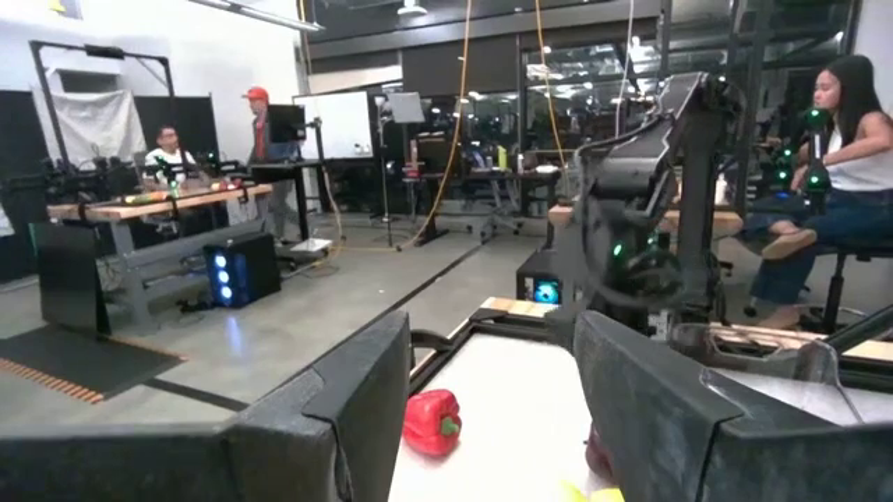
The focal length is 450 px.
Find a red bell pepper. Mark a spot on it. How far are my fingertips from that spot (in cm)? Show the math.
Where the fingertips would meet: at (492, 334), depth ≈ 11.0 cm
Red bell pepper: at (433, 423), depth ≈ 52.0 cm
Ahead = object depth - fingertip depth = 52.0 - 11.0 = 41.0 cm
Right of the fingertips ≈ -3.0 cm
Down from the fingertips ≈ 17.4 cm
Straight-line distance = √(ahead² + right² + down²) = √(41.0² + (-3.0)² + 17.4²) = 44.6 cm
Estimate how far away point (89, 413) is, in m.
2.067
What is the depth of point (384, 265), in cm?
404.6
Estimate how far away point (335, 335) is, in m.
2.720
